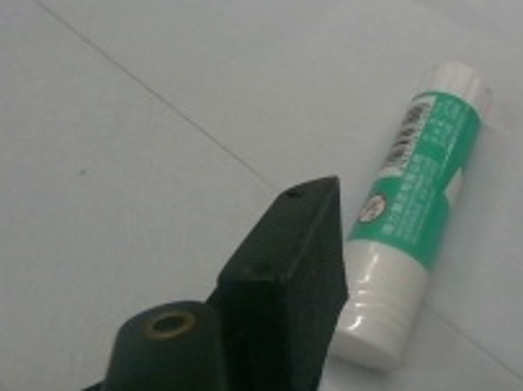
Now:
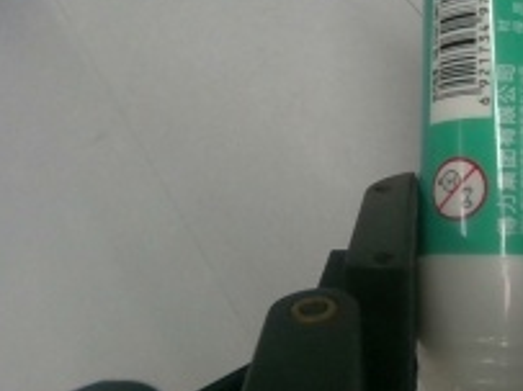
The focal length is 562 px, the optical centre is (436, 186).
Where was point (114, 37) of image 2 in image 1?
out of view
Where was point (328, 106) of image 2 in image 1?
[20, 116]
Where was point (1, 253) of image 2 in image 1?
out of view
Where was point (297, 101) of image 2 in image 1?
out of view
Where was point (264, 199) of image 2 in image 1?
out of view
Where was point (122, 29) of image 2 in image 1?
out of view
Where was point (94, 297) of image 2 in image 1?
out of view
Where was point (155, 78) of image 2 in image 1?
out of view
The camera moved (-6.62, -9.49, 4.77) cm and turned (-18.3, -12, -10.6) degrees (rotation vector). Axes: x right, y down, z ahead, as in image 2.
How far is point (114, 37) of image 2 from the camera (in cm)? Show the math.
Same point in image 1: out of view, so can't triangulate
Depth ~ 18.2 cm
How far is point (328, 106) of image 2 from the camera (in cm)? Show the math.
Same point in image 1: (20, 116)
Lens distortion: too large to triangulate
Depth ~ 16.4 cm
